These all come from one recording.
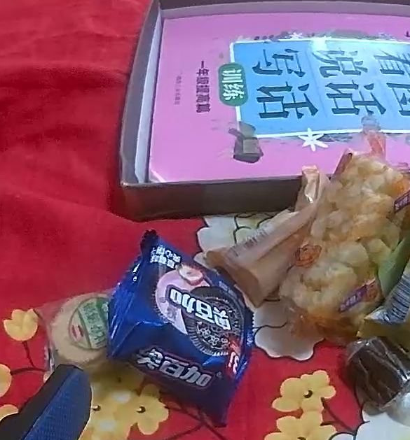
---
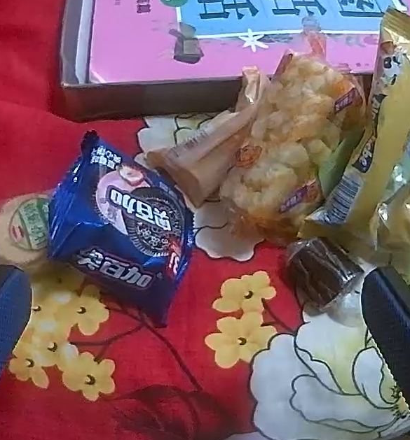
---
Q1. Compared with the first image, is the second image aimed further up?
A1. no

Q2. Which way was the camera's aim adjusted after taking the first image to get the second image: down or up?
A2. down

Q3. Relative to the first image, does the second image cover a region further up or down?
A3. down

